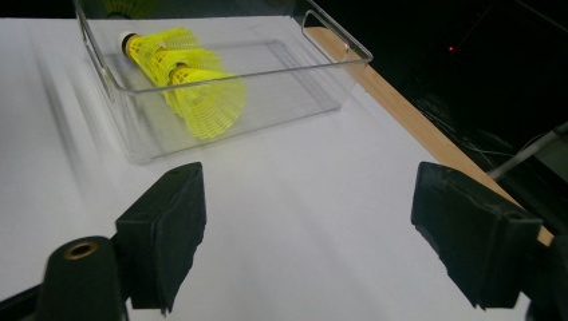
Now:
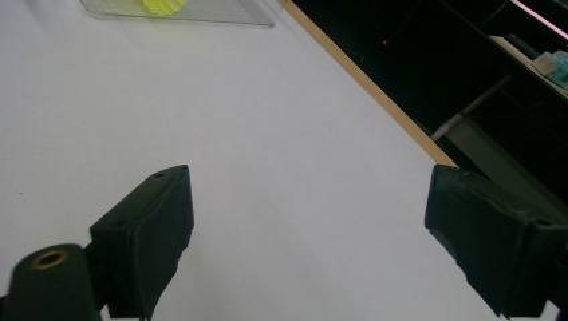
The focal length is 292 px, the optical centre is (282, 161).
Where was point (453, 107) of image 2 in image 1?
[544, 123]
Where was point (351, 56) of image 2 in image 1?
[413, 69]
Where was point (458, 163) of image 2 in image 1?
[552, 188]
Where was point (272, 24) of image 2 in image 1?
[339, 107]
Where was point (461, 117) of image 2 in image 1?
[556, 135]
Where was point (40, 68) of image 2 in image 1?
hidden
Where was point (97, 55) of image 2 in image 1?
hidden
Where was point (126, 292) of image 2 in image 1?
on the gripper
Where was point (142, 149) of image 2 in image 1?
out of view
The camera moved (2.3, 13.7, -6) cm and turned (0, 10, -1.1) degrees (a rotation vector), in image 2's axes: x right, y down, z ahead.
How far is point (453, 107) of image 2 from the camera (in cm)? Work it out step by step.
In image 1: (544, 123)
Lens distortion: small
With the camera's turn undone = (544, 123) rotated by (0, -10, 1.1) degrees = (464, 132)
Disparity in y = 132 - 107 = 25 px
Pixels from centre = 132 - 161 = -29 px
Depth = (focal length * move down - pixels from centre * move ahead) / disparity = (292 * 13.7 - (-29) * (-6)) / 25 = (4000.4 - 174) / 25 = 3826.4 / 25 = 153.1 cm
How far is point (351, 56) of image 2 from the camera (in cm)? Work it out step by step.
In image 1: (413, 69)
Lens distortion: small
With the camera's turn undone = (413, 69) rotated by (0, -10, 1.1) degrees = (357, 76)
Disparity in y = 76 - 56 = 20 px
Pixels from centre = 76 - 161 = -85 px
Depth = (focal length * move down - pixels from centre * move ahead) / disparity = (292 * 13.7 - (-85) * (-6)) / 20 = (4000.4 - 510) / 20 = 3490.4 / 20 = 174.5 cm
